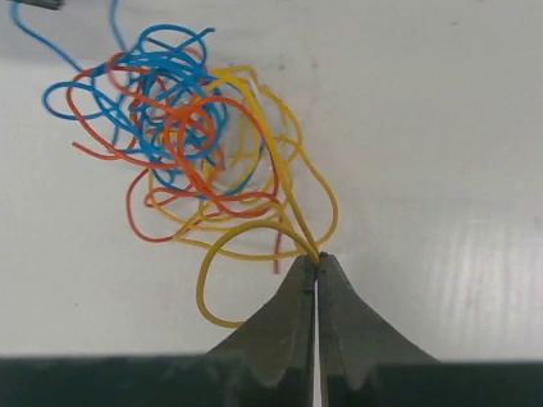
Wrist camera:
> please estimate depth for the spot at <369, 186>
23.3 centimeters
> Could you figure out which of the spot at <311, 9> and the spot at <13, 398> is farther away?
the spot at <311, 9>
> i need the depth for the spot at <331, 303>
10.4 centimeters
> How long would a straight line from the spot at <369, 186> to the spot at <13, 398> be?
21.0 centimeters
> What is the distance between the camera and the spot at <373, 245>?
22.9 centimeters
